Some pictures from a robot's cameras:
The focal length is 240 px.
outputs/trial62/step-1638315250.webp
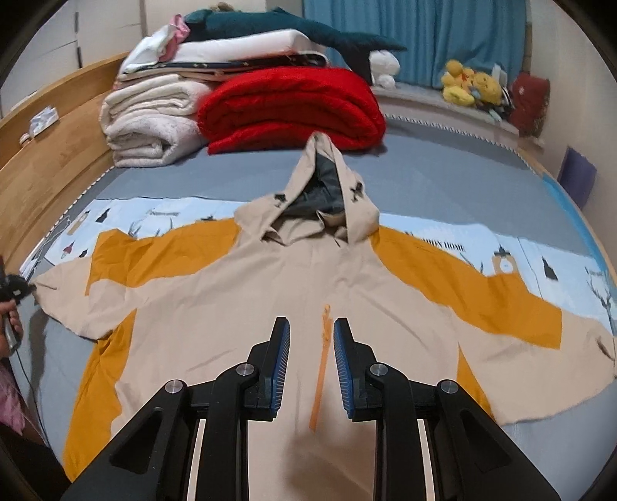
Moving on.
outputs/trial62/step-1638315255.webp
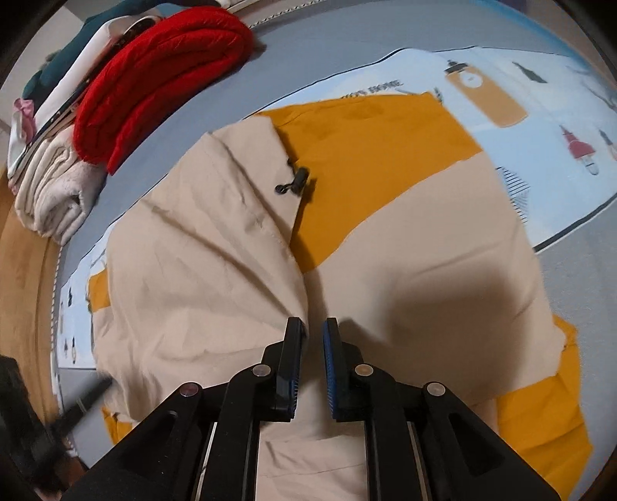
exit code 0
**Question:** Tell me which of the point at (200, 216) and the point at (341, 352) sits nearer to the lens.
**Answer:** The point at (341, 352)

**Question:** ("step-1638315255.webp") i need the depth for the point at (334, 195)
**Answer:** 168 millimetres

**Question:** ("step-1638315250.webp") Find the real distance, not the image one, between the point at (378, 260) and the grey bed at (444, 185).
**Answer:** 365 millimetres

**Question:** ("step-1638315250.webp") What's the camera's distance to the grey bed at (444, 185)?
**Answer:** 528 millimetres

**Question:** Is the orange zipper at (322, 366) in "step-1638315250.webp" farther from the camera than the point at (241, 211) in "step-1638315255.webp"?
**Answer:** Yes

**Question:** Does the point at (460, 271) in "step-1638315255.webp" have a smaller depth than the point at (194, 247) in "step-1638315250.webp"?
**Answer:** Yes

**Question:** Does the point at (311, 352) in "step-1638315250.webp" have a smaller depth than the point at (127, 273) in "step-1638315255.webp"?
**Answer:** No

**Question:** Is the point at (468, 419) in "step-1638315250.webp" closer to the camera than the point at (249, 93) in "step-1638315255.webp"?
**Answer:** Yes

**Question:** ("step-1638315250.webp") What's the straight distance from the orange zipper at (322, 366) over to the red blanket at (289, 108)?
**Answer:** 619 millimetres

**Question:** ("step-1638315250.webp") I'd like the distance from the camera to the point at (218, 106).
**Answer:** 551 millimetres

